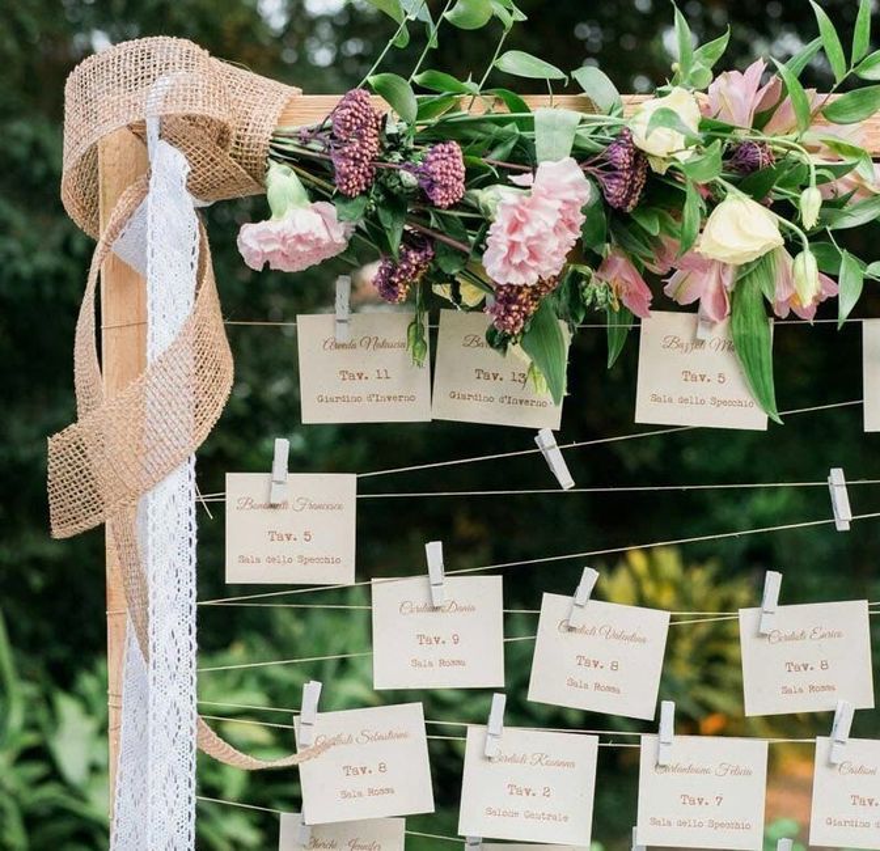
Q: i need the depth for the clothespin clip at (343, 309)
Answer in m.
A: 1.005 m
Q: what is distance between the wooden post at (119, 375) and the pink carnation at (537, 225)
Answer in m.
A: 0.246 m
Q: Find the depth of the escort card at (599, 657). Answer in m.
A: 1.029 m
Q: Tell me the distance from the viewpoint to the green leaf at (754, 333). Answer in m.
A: 0.973 m
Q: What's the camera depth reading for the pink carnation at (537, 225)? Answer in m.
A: 0.888 m
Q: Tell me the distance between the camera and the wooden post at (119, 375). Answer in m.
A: 0.991 m
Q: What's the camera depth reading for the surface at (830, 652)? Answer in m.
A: 1.033 m
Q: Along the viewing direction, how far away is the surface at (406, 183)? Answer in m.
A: 0.919 m
